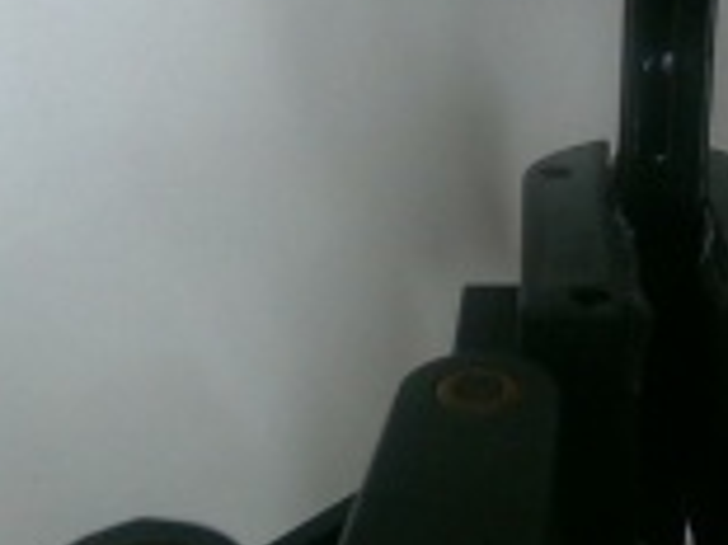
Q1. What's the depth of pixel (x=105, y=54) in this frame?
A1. It's roughly 19.3 cm from the lens.

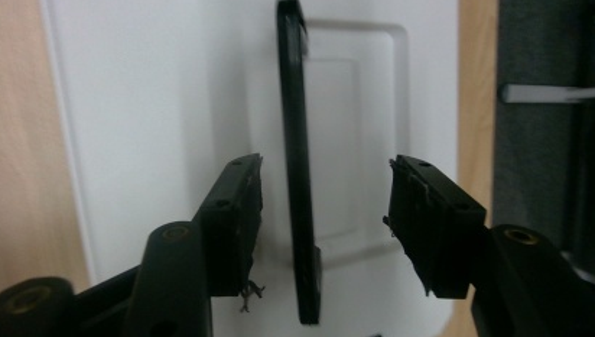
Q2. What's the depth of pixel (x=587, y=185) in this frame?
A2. It's roughly 143.0 cm from the lens.

